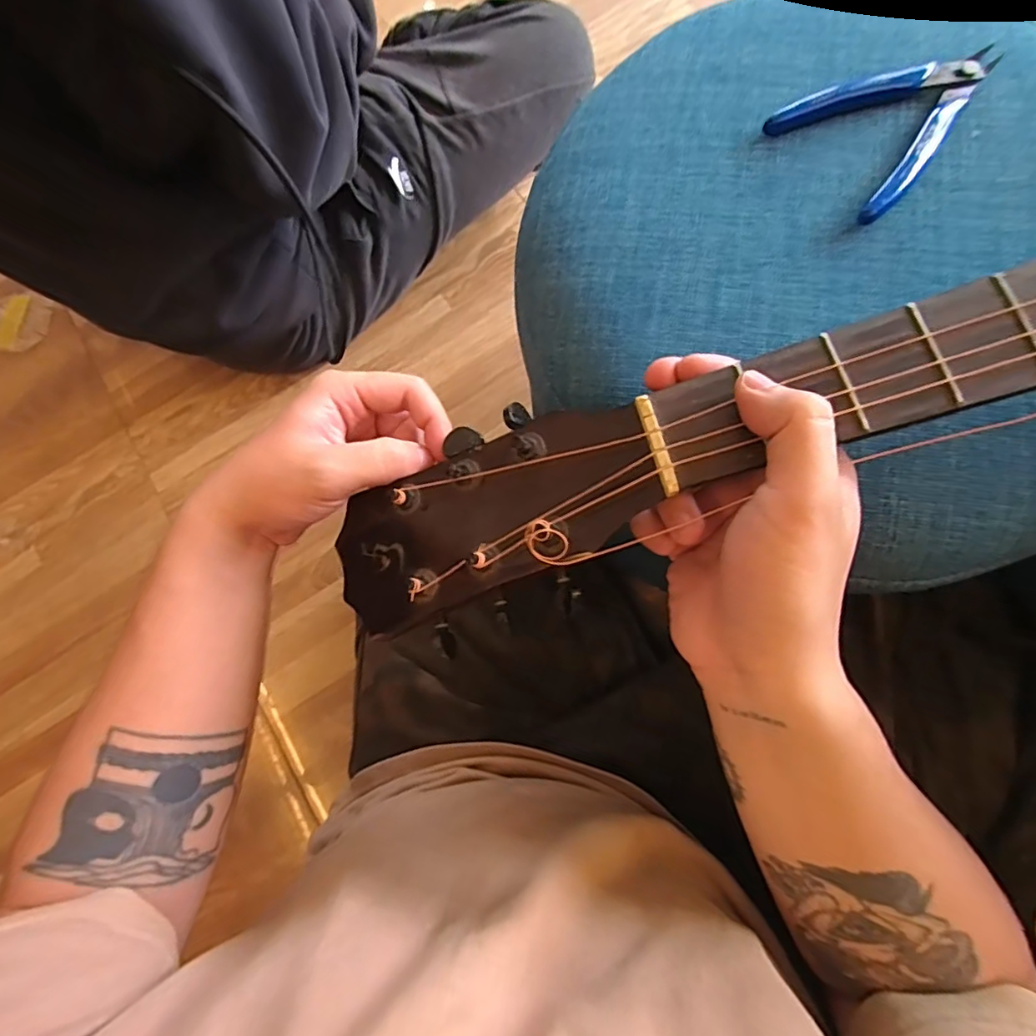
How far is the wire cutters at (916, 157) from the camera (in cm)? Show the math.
Edge pixels: (998, 62), (860, 210)
Actual span ≈ 10.4 cm
Span in the image = √((998 - 860)² + (210 - 62)²) = 202 px
Focal length ≈ 580 px
Distance from the camera = focal length × actual span / span in the image = 580 × 10.4 / 202 = 29.9 cm
